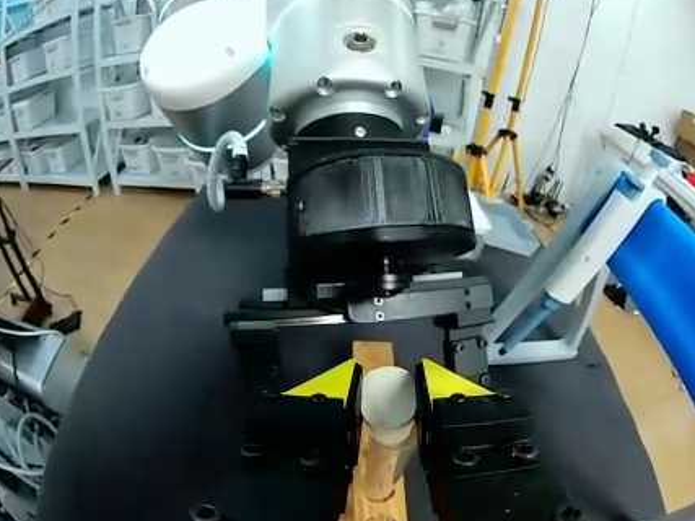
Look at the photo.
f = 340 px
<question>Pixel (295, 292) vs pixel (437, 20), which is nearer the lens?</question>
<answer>pixel (295, 292)</answer>
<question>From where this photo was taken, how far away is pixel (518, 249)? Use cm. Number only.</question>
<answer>53.1</answer>
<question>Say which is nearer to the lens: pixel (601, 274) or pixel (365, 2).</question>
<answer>pixel (365, 2)</answer>
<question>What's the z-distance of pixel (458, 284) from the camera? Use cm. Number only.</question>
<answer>16.2</answer>
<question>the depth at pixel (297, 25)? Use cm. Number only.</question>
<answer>15.5</answer>
